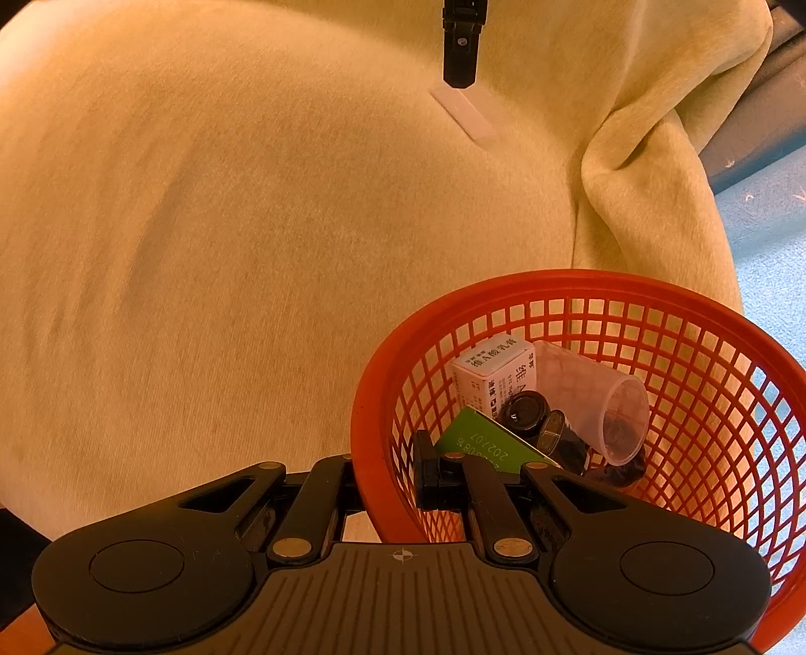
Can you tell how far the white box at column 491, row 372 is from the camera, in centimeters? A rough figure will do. 19 cm
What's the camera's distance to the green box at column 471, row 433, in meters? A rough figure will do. 0.15 m
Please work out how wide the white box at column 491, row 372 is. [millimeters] 33 mm
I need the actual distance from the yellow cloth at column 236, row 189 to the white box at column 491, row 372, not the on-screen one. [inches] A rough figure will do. 8 in
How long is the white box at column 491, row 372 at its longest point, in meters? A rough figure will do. 0.05 m
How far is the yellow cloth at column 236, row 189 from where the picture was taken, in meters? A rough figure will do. 0.23 m
